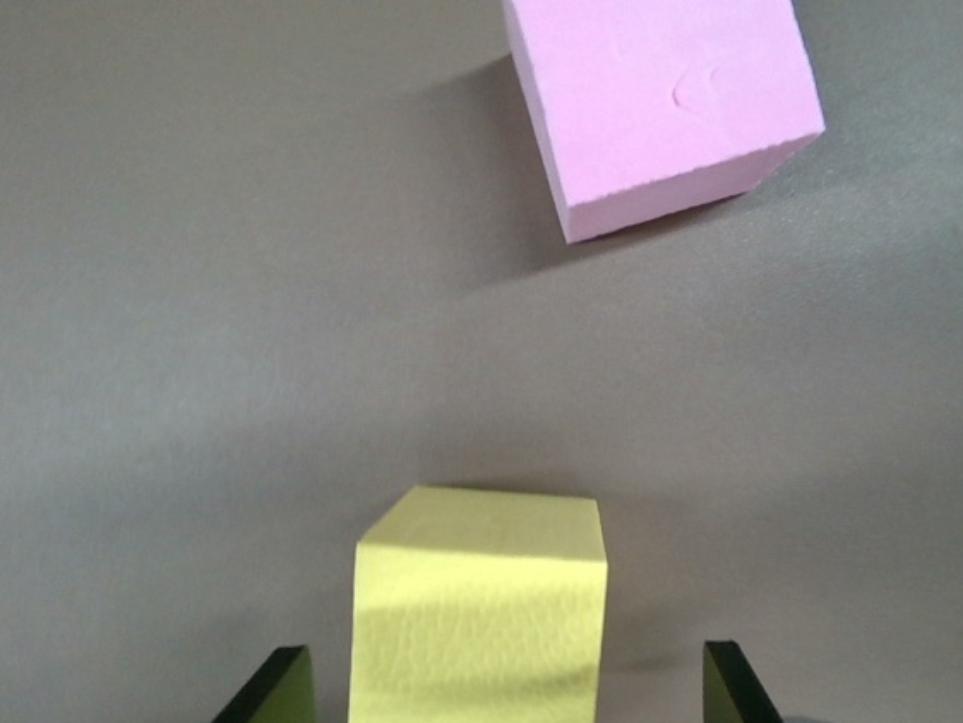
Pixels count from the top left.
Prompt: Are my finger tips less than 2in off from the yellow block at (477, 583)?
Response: yes

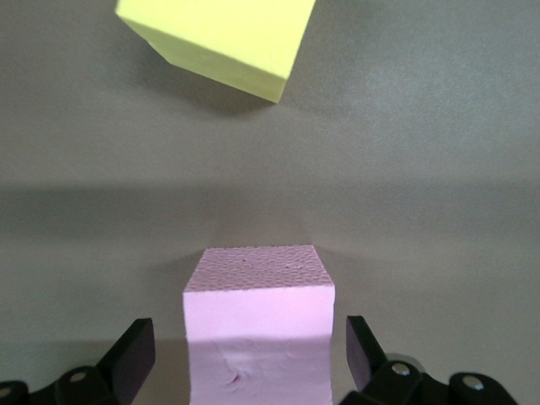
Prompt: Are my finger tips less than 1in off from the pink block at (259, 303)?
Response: no

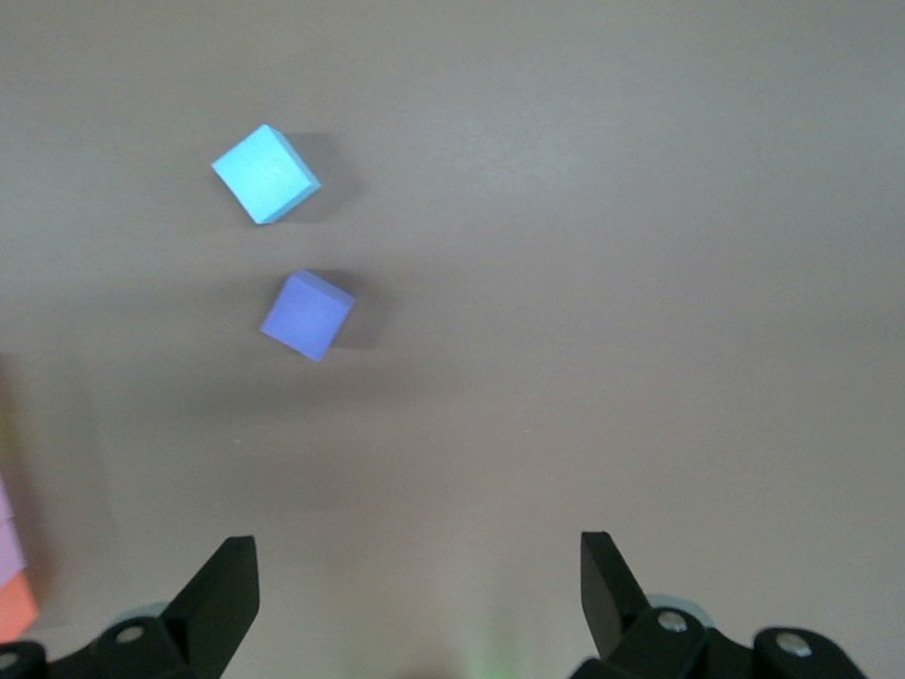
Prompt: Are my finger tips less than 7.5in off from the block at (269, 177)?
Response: no

